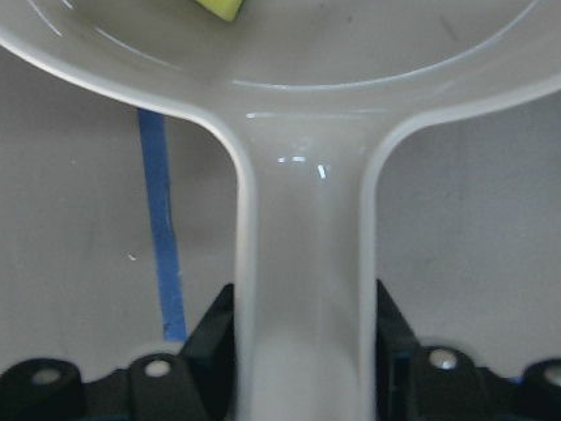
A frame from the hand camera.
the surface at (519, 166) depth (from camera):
0.26m
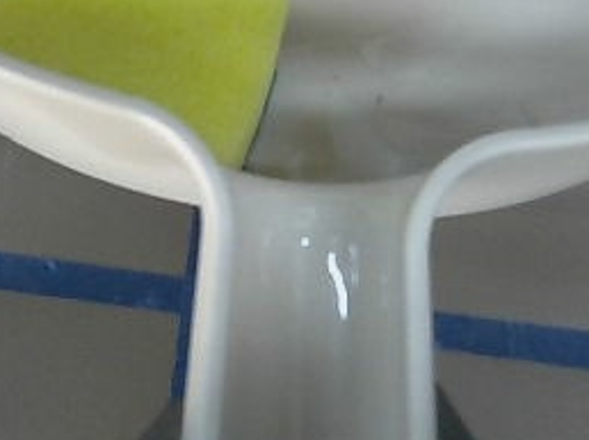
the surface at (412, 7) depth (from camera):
0.23m
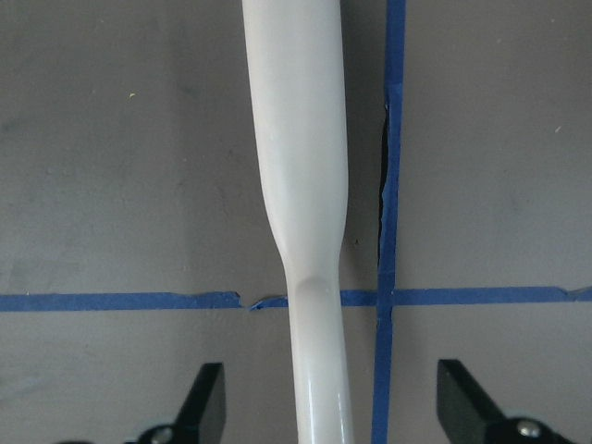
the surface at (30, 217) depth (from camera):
0.23m
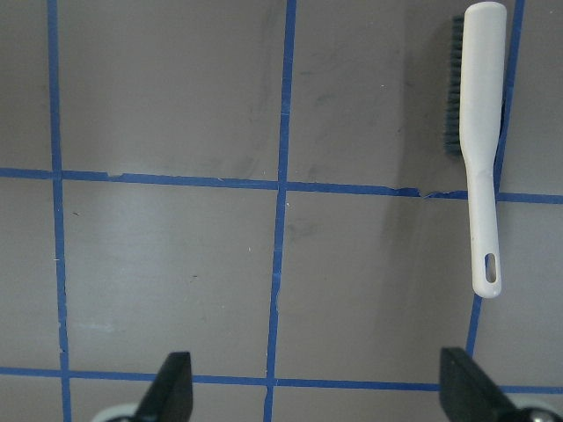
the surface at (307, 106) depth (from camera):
0.43m
